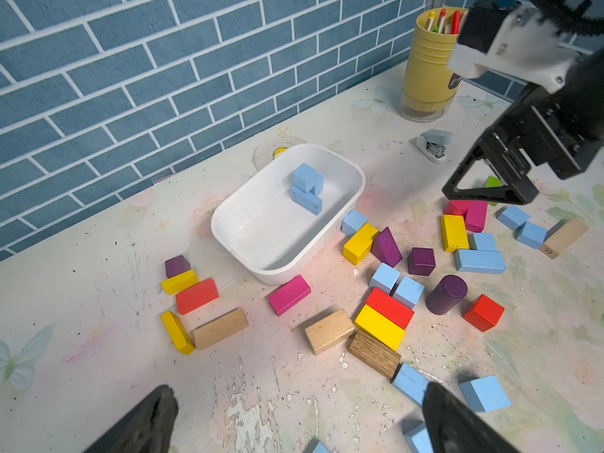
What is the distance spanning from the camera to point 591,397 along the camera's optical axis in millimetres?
288

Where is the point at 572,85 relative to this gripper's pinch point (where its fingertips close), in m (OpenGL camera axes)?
(0.198, 0.152, -0.103)

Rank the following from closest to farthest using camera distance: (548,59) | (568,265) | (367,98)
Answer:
(548,59)
(568,265)
(367,98)

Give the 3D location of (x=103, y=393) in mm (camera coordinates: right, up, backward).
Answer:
(-267, -210, -322)

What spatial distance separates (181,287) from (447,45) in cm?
59.7

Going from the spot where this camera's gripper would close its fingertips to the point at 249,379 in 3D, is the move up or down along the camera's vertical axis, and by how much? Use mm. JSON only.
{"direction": "down", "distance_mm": 131}

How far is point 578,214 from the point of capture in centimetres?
42.6

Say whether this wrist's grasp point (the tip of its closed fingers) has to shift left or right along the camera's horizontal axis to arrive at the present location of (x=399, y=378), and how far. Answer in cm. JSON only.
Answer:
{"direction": "right", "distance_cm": 11.8}

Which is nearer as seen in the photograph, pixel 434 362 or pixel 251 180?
pixel 434 362

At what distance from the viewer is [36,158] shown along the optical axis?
1.369ft

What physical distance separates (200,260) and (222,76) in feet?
1.126

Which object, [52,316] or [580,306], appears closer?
[580,306]

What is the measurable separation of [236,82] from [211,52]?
0.069 m

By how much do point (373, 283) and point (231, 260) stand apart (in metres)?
0.230

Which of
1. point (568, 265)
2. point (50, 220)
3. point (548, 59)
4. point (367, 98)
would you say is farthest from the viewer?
point (367, 98)

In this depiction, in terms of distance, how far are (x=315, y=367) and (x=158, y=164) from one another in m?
0.489

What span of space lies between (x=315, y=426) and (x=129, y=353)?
27.5 cm

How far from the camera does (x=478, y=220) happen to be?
41.0 cm

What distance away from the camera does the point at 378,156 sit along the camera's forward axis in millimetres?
534

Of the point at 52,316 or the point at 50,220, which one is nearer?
the point at 52,316

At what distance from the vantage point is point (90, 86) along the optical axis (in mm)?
405

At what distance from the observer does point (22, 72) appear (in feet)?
1.167

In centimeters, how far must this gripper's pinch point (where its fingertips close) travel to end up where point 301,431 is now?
25.6

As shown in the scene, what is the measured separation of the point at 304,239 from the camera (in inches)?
16.96

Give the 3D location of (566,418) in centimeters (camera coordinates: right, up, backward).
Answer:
(29.8, -20.2, -27.8)

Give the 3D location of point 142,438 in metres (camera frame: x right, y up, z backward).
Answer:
(-0.046, -0.057, -0.068)

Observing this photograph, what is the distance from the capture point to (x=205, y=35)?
46.0 cm
